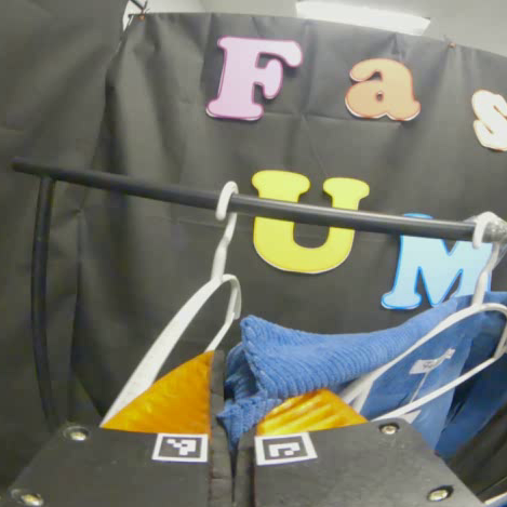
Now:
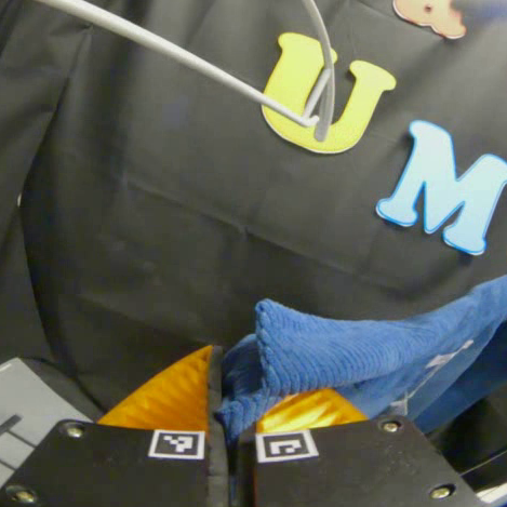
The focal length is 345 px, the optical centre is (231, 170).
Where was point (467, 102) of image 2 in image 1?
[440, 175]
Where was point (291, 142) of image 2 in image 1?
[290, 271]
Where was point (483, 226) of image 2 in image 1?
[486, 281]
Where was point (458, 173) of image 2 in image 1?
[448, 247]
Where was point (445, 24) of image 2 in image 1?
[400, 106]
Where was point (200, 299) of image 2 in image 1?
hidden
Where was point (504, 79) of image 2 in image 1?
[469, 135]
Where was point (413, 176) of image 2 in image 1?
[407, 265]
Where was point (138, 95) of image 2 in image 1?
[144, 259]
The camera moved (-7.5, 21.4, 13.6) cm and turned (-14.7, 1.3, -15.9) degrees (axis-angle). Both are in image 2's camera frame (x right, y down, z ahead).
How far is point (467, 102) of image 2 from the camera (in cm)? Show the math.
In image 1: (440, 175)
Lens distortion: too large to triangulate
Depth by eye ~ 94.4 cm
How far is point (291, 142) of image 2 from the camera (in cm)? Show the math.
In image 1: (290, 271)
Lens distortion: too large to triangulate
Depth by eye ~ 94.3 cm
